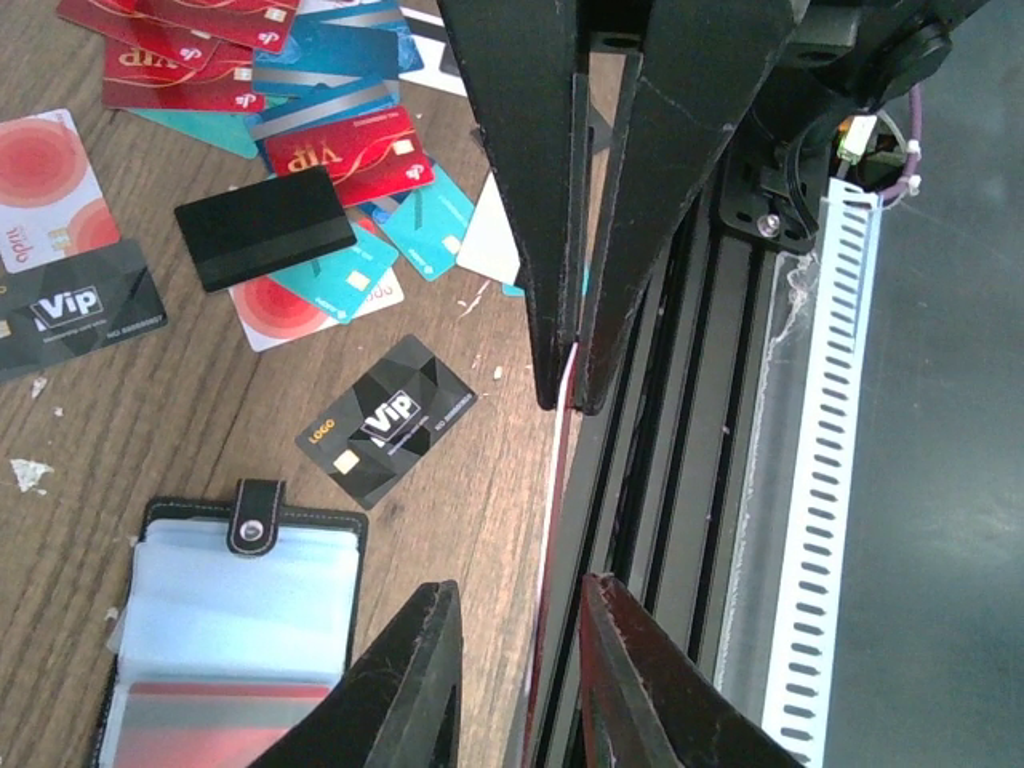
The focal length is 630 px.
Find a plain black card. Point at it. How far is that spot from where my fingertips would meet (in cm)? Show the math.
Where the fingertips would meet: at (522, 618), depth ≈ 9.5 cm
Plain black card: at (247, 232), depth ≈ 34.4 cm
Forward = object depth − fingertip depth = 34.4 − 9.5 = 24.9 cm
Right of the fingertips ≈ -15.0 cm
Down from the fingertips ≈ -12.1 cm
Distance = √(forward² + right² + down²) = √(24.9² + (-15.0)² + (-12.1)²) = 31.5 cm
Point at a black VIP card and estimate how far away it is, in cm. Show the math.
Pixel: (407, 400)
Opposite edges: (330, 476), (445, 365)
Size in the image = √((445 − 330)² + (476 − 365)²) = 160 px
True size ≈ 8.5 cm
Distance from the camera = focal length × true size / size in the image = 630 × 8.5 / 160 = 33.5 cm
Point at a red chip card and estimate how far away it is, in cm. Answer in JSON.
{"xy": [372, 152], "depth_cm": 37.0}
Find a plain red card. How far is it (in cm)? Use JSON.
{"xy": [189, 48], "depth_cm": 36.4}
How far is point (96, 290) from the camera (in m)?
0.321
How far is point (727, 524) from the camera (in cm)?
35.8
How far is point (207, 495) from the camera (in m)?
0.308
